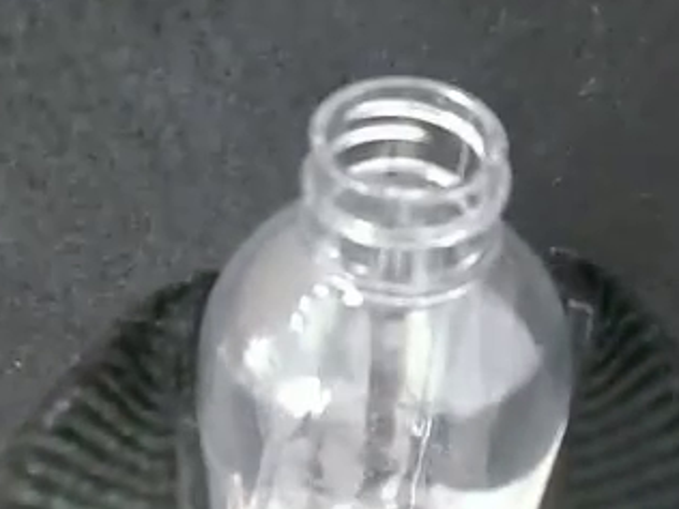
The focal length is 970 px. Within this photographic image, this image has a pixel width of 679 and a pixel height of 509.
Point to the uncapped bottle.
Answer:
(392, 396)

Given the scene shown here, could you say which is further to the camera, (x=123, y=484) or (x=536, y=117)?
(x=536, y=117)

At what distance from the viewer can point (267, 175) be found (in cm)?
17.9

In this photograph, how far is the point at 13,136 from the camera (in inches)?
7.08

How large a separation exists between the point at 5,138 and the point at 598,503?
129mm

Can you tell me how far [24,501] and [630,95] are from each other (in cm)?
11.7

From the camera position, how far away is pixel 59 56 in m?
0.171

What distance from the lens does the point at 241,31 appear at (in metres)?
0.166

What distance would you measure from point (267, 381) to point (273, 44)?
73 mm

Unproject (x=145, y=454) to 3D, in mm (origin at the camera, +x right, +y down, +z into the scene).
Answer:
(-20, 20, 105)

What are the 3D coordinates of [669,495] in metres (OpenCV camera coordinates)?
(0.031, 0.022, 0.092)

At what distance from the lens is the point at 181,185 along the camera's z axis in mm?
182

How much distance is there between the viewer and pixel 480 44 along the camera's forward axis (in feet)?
0.533

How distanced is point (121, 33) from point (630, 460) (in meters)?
0.113

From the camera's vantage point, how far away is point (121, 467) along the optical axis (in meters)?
0.102

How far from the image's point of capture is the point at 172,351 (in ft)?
0.392

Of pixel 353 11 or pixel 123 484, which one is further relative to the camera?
pixel 353 11
